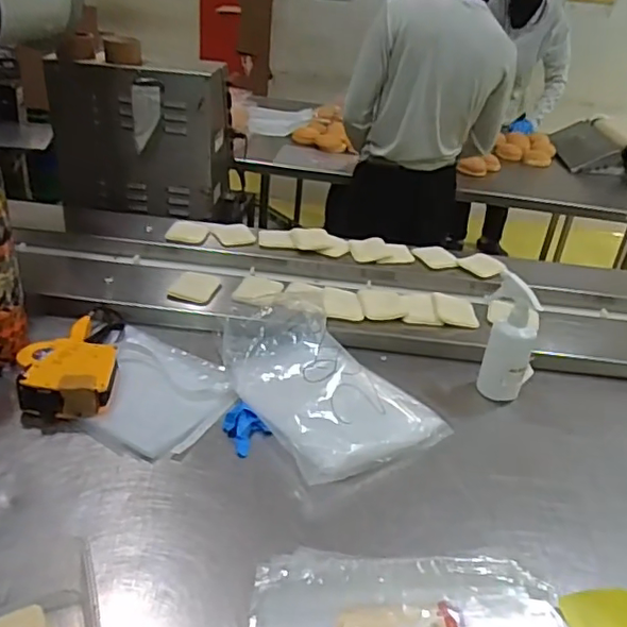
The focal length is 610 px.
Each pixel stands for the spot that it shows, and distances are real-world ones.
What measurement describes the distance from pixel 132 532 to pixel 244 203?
108.4 centimetres

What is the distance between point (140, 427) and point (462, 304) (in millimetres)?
661

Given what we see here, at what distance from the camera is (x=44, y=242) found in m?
1.314

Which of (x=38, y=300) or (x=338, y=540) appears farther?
(x=38, y=300)

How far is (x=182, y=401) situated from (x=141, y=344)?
177mm

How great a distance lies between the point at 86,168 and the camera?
1.479 metres

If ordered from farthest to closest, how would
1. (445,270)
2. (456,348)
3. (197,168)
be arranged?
1. (197,168)
2. (445,270)
3. (456,348)

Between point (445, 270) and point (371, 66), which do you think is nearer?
point (445, 270)

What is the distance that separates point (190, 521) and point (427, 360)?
53.7 centimetres

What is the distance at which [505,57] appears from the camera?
162.3cm

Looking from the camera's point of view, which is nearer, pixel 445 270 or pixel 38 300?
pixel 38 300

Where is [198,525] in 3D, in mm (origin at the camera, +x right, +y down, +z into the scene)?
(-146, 268, 765)

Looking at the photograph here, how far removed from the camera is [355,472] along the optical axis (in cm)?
85.1

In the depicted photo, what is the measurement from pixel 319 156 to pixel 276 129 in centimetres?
25.0

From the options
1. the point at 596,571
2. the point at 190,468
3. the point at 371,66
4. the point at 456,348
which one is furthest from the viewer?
the point at 371,66

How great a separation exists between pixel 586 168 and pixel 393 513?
201.6cm

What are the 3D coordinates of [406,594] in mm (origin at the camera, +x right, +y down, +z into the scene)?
(104, 315, 679)

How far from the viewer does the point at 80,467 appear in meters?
0.821

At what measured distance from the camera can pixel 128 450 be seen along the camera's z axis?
0.855m

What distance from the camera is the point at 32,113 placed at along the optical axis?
231.7 cm

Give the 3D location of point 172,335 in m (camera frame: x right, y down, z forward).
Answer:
(-0.260, 0.040, 1.118)

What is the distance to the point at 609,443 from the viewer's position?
0.991 metres

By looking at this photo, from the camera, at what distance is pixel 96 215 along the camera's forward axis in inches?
59.78
